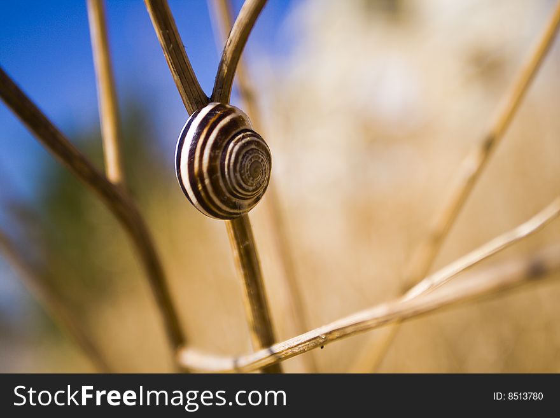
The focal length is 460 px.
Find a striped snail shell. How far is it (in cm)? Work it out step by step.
Position in the image: (222, 161)
Edges: (210, 103), (232, 217)
Size in pixels = √((232 - 210)² + (217 - 103)²) = 116 px
Physical size ≈ 2.0 cm
Distance from the camera = focal length × physical size / size in pixels = 460 × 2.0 / 116 = 7.9 cm
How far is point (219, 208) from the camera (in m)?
0.08
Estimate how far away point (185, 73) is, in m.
0.07
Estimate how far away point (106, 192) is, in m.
0.10
